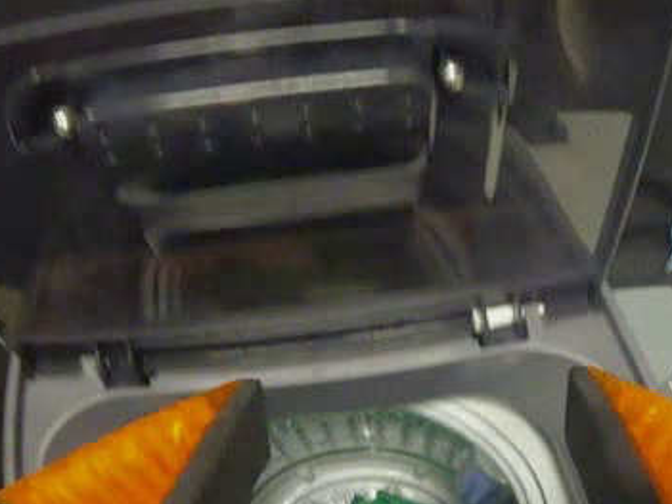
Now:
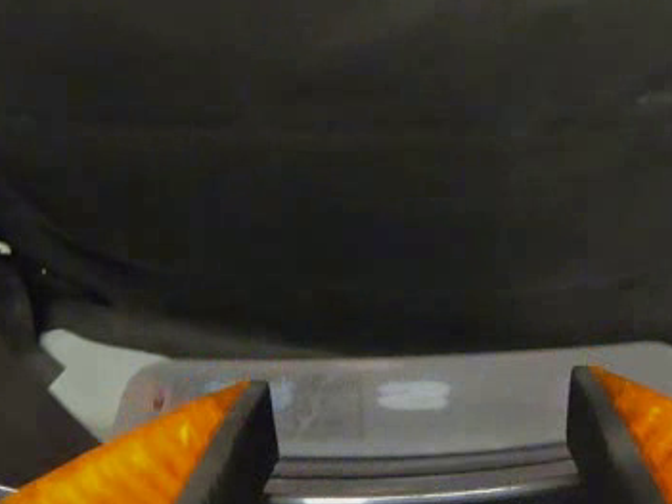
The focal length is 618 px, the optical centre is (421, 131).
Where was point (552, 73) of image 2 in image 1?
out of view
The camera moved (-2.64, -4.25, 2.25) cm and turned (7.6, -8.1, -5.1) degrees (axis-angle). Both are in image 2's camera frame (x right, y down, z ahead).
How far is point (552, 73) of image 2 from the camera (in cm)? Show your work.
Match in image 1: out of view, so can't triangulate
Depth by eye: about 71.4 cm
